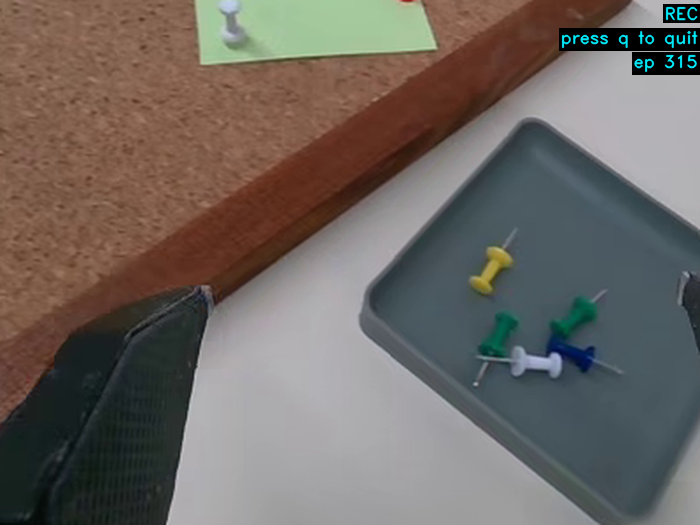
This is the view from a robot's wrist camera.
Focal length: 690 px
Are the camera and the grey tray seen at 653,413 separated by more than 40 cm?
no

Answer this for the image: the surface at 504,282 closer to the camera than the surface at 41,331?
no

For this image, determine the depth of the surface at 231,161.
19.6 cm

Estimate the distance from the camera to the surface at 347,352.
18.9 cm

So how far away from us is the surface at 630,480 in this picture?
18.4 cm

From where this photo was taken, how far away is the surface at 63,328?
16.8 cm

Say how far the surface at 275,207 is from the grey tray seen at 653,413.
12.1 cm

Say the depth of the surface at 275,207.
18.9 cm

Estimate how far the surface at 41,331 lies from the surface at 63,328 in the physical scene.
0.5 cm

